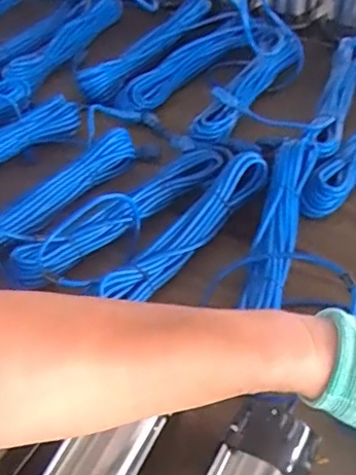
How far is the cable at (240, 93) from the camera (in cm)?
99.2
